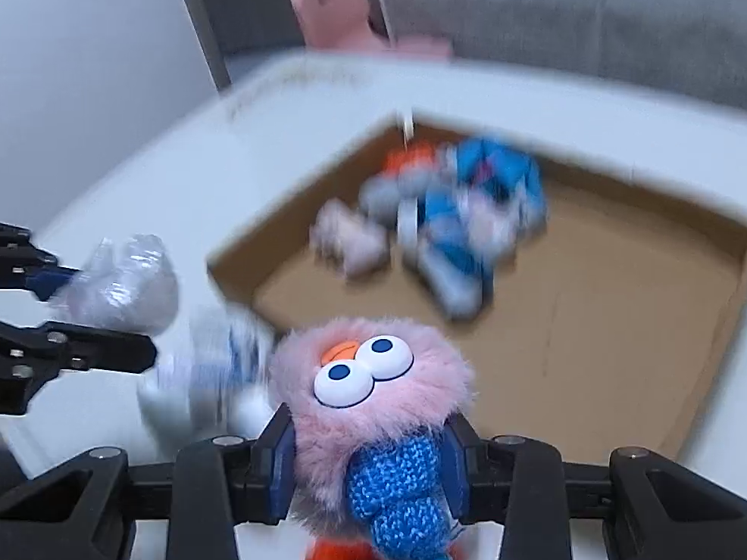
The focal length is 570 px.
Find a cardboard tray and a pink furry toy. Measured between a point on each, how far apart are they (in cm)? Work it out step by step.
Cardboard tray: pixel (605, 333), depth ≈ 32.3 cm
Pink furry toy: pixel (370, 394), depth ≈ 12.8 cm
Offset across the image ≈ 14.5 cm
Depth offset = 32.3 − 12.8 = 19.5 cm
Total distance = √(offset across the image² + depth offset²) = √(14.5² + 19.5²) = 24.3 cm
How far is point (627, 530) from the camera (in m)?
0.072
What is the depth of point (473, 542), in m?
0.236
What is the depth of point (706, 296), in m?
0.321
